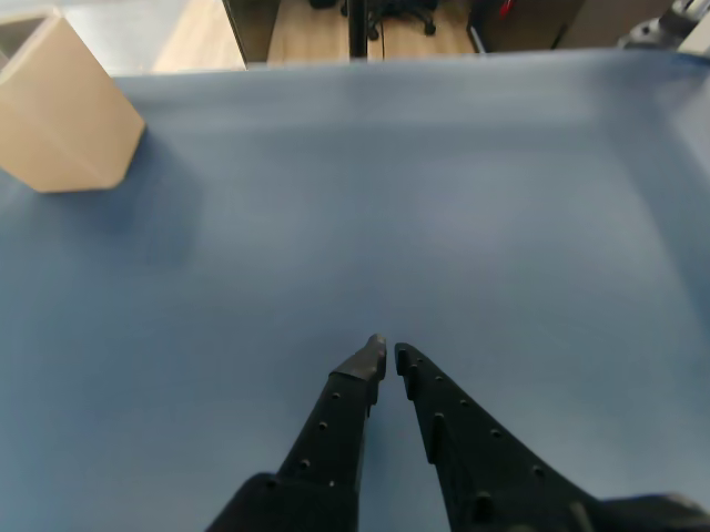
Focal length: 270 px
Query: The surface at (393, 435) or the surface at (428, 64), which one's closer? Return JSON.
Result: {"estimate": "surface at (393, 435)"}
Query: For the surface at (398, 65) and the surface at (611, 428), which is farther from the camera? Return JSON.
Result: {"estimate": "surface at (398, 65)"}
Query: What distance separates the surface at (520, 403) from the camera? (in inches) Return JSON.
Result: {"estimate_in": 6.2}
